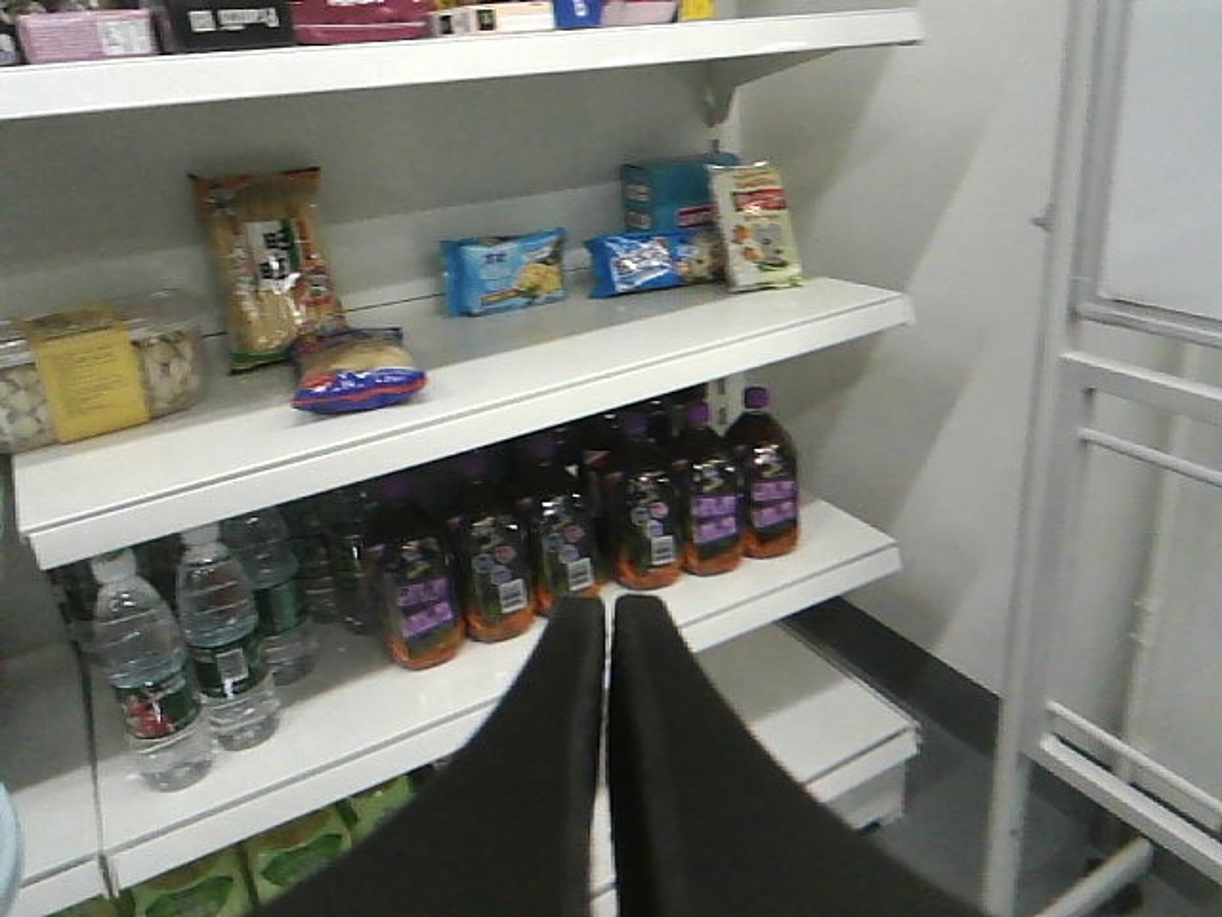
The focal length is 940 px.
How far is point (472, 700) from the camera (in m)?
0.922
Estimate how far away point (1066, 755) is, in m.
0.829
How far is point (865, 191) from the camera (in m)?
1.297
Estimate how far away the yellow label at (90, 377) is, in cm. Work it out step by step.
Real size ≈ 11.3 cm
Opposite edges: (70, 312), (107, 431)
Size in pixels = √((107 - 70)² + (431 - 312)²) = 125 px
Depth = focal length × real size / size in pixels = 940 × 11.3 / 125 = 85.0 cm
